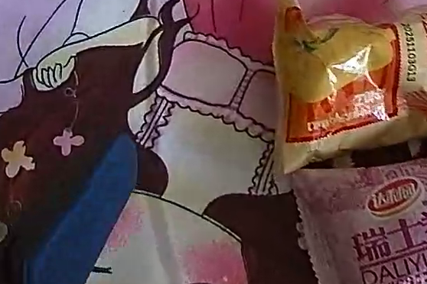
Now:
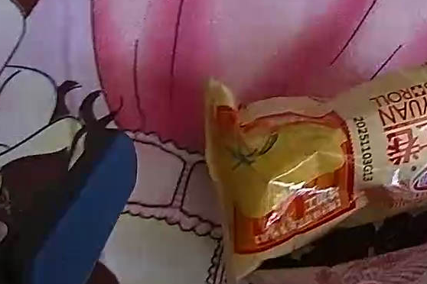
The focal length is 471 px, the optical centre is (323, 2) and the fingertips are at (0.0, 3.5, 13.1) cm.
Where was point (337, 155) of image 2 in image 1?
[386, 50]
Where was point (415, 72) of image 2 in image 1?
out of view
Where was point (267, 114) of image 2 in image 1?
[328, 18]
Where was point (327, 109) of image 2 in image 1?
[379, 22]
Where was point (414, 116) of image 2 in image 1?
out of view
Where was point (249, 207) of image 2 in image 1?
[306, 91]
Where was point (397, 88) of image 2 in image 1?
out of view
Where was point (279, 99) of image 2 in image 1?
[337, 15]
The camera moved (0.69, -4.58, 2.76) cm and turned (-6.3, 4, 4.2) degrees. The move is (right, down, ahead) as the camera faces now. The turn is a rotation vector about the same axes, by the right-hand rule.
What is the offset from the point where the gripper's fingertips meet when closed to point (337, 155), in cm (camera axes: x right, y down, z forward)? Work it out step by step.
In image 1: (386, 50)
Lens distortion: small
Without the rotation = (386, 50) rotated by (6.3, -4, -4.2) degrees = (354, -6)
Parallax in y = -6 − 155 = -161 px
Pixels from centre = -6 − 2 = -8 px
Depth = (focal length × move down − pixels from centre × move ahead) / parallax = (471 × (-4.58) − (-8) × 2.76) / (-161) = (-2157.18 − (-22.08)) / (-161) = -2135.1 / (-161) = 13.3 cm
Right of the camera ≈ 0.4 cm
Down from the camera ≈ 4.5 cm
From the fingertips = (right, down, depth) − fingertips = (0.4, 4.5, 13.3) − (0.0, 3.5, 13.1) = (0.4, 1.0, 0.2) cm
Would closing now pinch that exact spot? maybe
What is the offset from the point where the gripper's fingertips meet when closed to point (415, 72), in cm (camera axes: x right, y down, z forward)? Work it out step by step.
In image 1: out of view, so can't triangulate
Estimated depth ≈ 15.4 cm
Right of the camera = (x − centre x) × depth / focal length = (415 − 323) × 15.4 / 471 = 3.0 cm
Down from the camera = (y − centre y) × depth / focal length = (72 − 2) × 15.4 / 471 = 2.3 cm
From the fingertips = (right, down, depth) − fingertips = (3.0, 2.3, 15.4) − (0.0, 3.5, 13.1) = (3.0, -1.2, 2.3) cm
Would closing now pinch that exact spot? no
